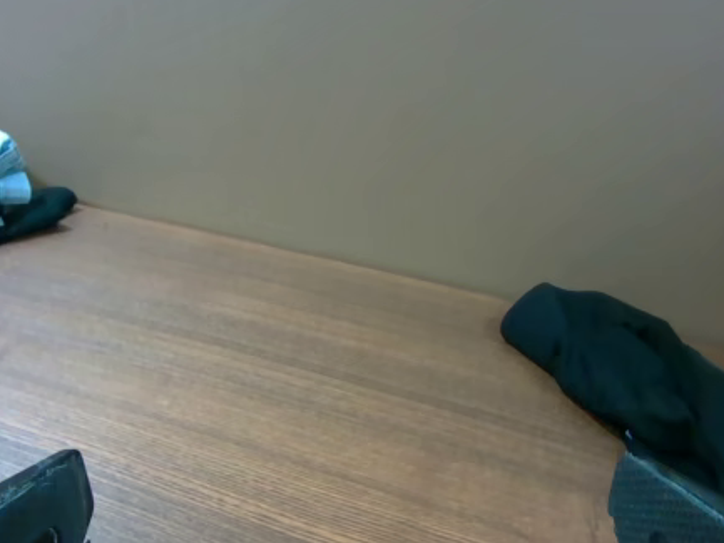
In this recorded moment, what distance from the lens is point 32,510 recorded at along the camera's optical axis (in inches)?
3.02

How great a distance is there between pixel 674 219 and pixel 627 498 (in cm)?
52.8

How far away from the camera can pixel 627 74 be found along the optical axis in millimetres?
494

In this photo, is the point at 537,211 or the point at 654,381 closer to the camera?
the point at 654,381

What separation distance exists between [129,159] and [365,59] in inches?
12.99

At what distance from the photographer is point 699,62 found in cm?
47.5

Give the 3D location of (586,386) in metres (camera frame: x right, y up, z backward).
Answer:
(0.177, -0.091, -0.426)

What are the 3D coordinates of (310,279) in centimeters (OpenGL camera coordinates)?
(-5.7, -0.9, -60.0)

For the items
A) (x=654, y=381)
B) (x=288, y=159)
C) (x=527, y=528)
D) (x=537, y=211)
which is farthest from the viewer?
(x=288, y=159)

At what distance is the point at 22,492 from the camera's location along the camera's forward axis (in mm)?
75

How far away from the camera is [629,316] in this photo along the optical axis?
52.3 centimetres

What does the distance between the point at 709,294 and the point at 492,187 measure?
9.87 inches

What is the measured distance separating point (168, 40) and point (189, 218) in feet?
0.684

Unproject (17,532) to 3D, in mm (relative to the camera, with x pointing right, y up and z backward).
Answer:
(-47, -36, -73)

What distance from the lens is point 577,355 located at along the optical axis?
448 mm

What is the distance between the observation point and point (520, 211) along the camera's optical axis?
576mm

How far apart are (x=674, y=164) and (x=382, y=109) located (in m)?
0.290

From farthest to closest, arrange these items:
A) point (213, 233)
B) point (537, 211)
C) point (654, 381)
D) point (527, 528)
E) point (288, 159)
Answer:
point (213, 233) → point (288, 159) → point (537, 211) → point (654, 381) → point (527, 528)

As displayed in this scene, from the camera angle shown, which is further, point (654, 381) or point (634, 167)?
point (634, 167)

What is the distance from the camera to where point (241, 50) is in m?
0.582

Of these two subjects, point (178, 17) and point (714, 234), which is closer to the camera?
point (714, 234)

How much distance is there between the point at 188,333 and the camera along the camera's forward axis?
47.3cm

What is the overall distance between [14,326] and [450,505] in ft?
1.248
